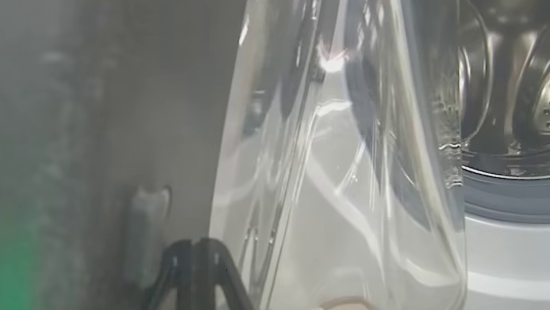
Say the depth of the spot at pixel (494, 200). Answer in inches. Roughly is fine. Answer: 20 inches
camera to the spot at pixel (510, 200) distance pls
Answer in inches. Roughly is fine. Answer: 20 inches
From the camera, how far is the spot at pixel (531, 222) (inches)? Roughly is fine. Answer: 20 inches
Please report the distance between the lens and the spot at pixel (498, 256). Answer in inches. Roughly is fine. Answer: 21 inches
